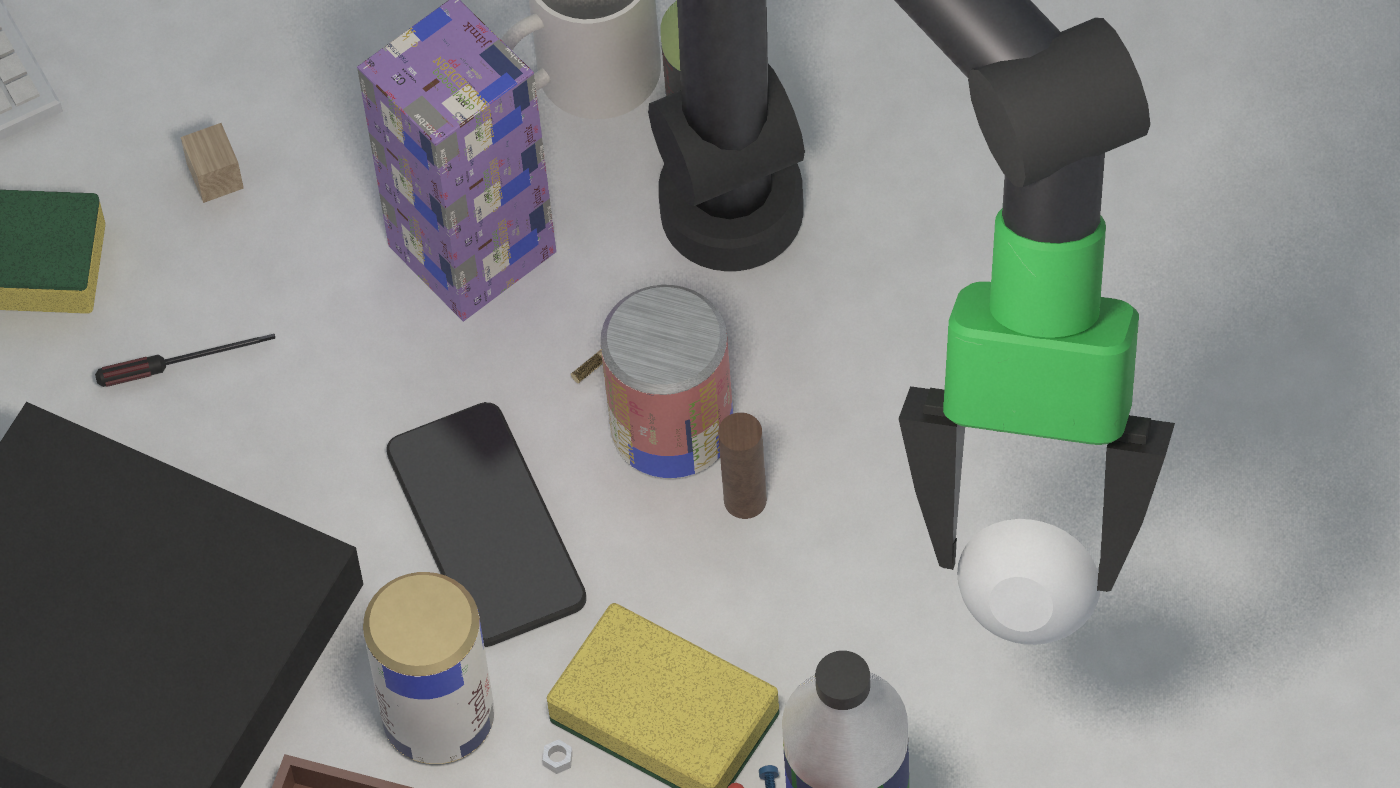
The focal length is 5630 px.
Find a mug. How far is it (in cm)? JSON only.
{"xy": [593, 53], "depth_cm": 342.1}
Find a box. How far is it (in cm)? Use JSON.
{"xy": [458, 157], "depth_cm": 327.1}
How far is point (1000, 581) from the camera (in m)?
3.076
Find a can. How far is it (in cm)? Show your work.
Location: (429, 667)
Opposite edges: (373, 679), (485, 656)
Apparent size = sqrt((485 - 373)^2 + (679 - 656)^2) = 114 px
Actual size ≈ 6.5 cm
Depth = focal length * actual size / apparent size = 5630 * 6.5 / 114 = 321.0 cm
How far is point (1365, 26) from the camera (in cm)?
349.5
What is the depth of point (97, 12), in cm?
354.1
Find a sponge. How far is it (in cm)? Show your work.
Location: (662, 703)
Opposite edges: (573, 657), (752, 752)
Apparent size = sqrt((752 - 573)^2 + (752 - 657)^2) = 203 px
Actual size ≈ 11.9 cm
Depth = focal length * actual size / apparent size = 5630 * 11.9 / 203 = 330.0 cm
